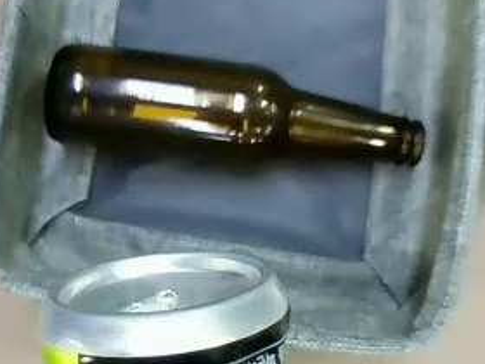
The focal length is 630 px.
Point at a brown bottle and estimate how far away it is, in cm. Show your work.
Pixel: (232, 115)
Endpoints: (232, 151), (239, 64)
Span in the image = √((239 - 232)² + (151 - 64)²) = 87 px
Real span ≈ 4.4 cm
Distance = focal length · real span / span in the image = 630 · 4.4 / 87 = 31.9 cm
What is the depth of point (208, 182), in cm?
34.4
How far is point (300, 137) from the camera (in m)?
0.306
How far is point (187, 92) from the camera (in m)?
0.297
